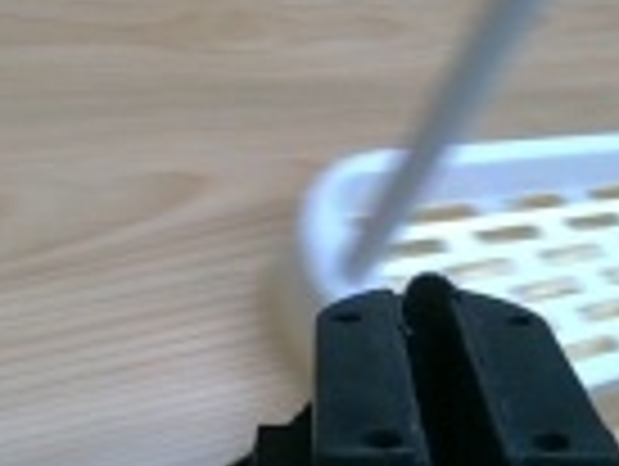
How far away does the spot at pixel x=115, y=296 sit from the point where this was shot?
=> Approximately 8.1 in
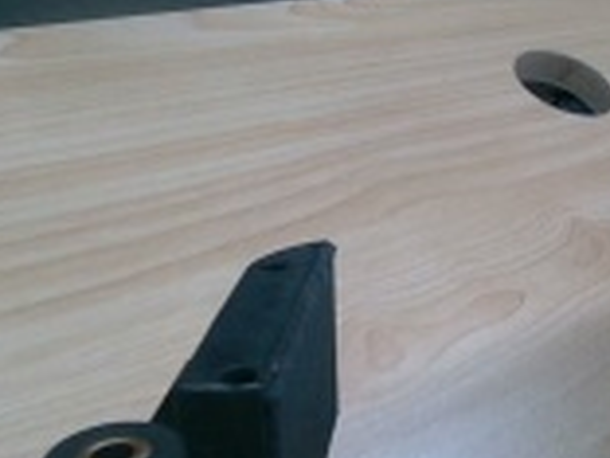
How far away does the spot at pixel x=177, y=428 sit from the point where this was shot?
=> Approximately 3.0 in
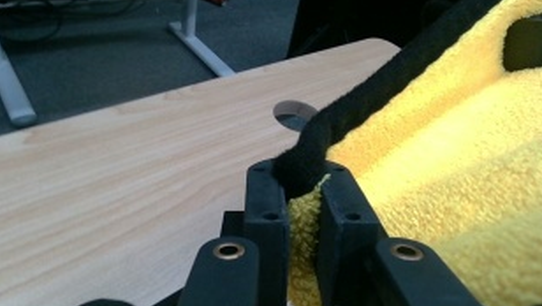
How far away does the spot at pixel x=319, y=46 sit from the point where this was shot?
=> Approximately 56.7 in
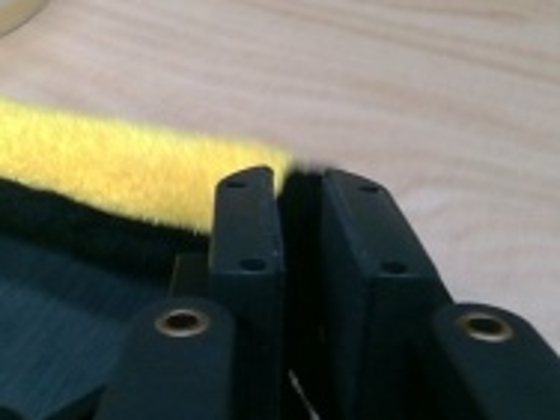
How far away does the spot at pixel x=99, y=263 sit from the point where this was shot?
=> Approximately 4.9 in
